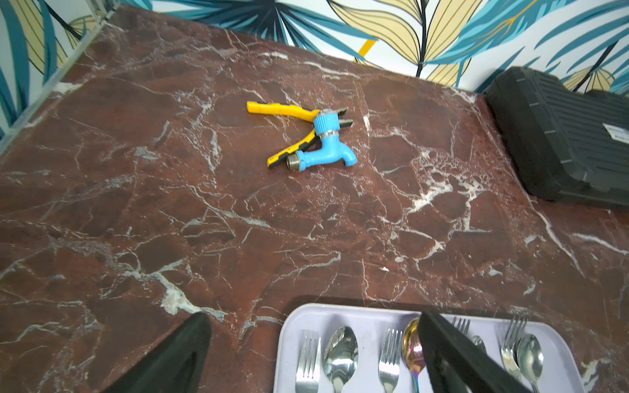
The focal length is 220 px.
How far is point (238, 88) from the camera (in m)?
0.37
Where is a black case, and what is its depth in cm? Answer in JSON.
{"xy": [571, 161], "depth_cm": 36.3}
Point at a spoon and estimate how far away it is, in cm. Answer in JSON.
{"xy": [341, 351], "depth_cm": 22.6}
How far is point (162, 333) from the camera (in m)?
0.22
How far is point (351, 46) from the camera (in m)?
0.48
